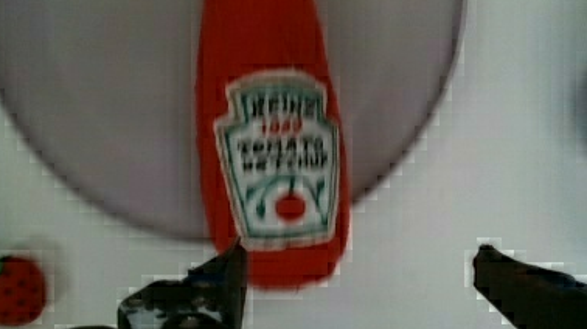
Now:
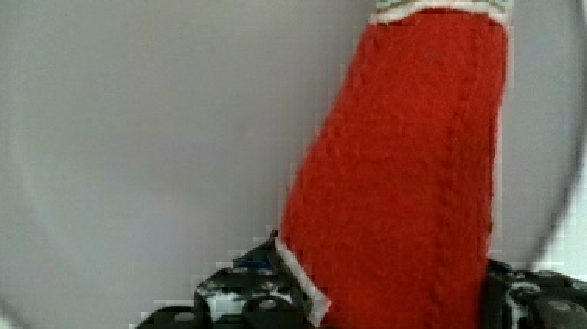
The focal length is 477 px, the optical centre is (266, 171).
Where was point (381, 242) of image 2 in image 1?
out of view
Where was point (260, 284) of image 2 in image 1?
on the gripper
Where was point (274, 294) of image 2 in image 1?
on the gripper
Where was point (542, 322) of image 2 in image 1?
on the gripper
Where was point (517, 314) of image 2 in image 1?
on the gripper
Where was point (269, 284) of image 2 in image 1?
on the gripper
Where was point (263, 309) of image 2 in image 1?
on the gripper
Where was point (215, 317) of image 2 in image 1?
on the gripper
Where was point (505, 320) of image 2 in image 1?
on the gripper
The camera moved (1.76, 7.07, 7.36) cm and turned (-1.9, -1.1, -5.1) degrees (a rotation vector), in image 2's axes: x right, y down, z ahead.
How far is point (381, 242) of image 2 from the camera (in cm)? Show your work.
Match in image 1: out of view, so can't triangulate
Depth by eye ≈ 14.7 cm
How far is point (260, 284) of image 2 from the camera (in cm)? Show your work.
Match in image 1: it moves with the camera, so can't triangulate
Depth by eye ≈ 12.5 cm
